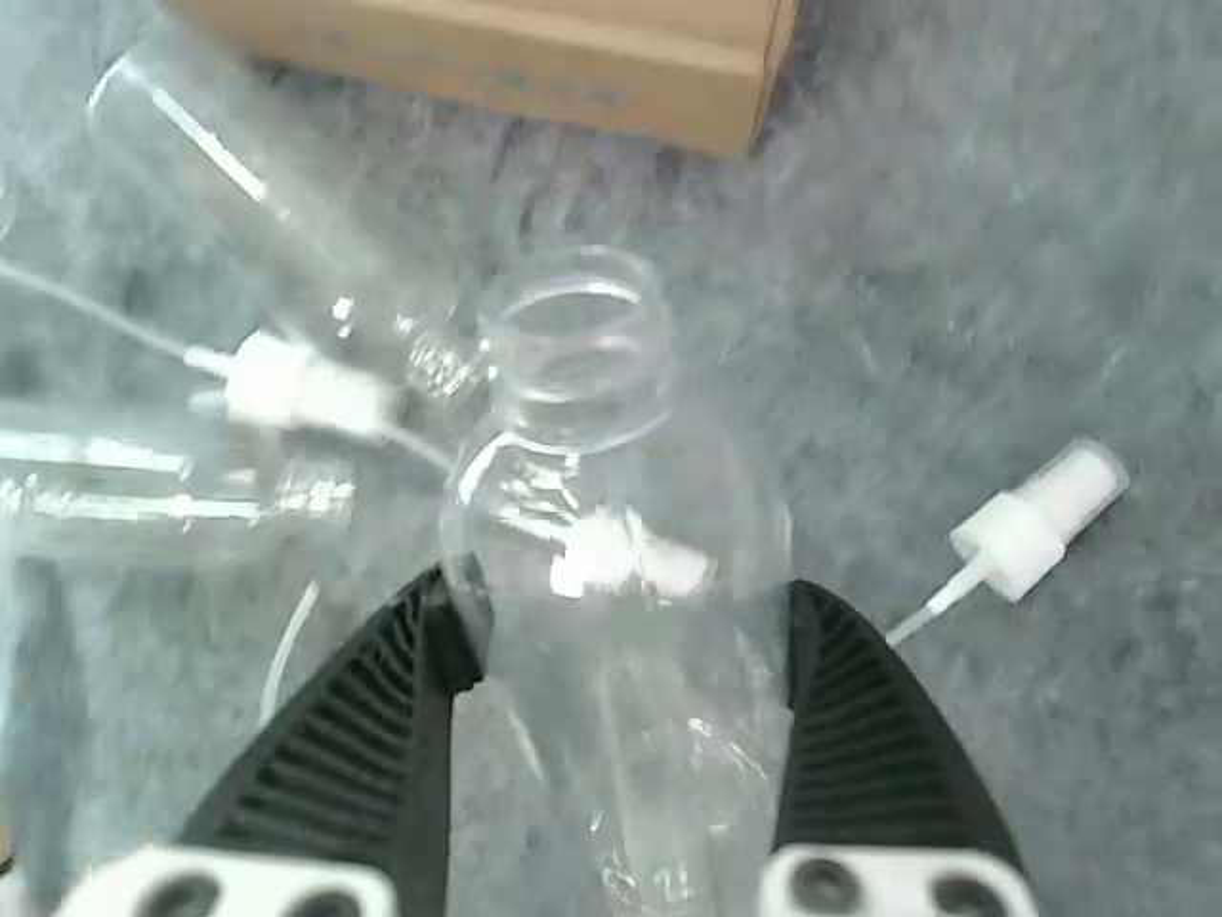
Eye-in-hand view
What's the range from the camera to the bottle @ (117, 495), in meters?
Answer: The distance between the lens and the bottle @ (117, 495) is 0.251 m.
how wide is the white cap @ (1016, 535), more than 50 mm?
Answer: nope
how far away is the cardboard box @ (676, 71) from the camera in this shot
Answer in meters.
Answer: The camera is separated from the cardboard box @ (676, 71) by 0.194 m.
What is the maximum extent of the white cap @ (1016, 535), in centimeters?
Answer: In real life, the white cap @ (1016, 535) is about 4.9 cm long.
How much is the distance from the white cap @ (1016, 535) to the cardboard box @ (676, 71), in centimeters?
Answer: From the white cap @ (1016, 535) to the cardboard box @ (676, 71) it is 14.5 cm.
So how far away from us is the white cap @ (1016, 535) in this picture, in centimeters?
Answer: In camera coordinates, the white cap @ (1016, 535) has a depth of 22.8 cm.
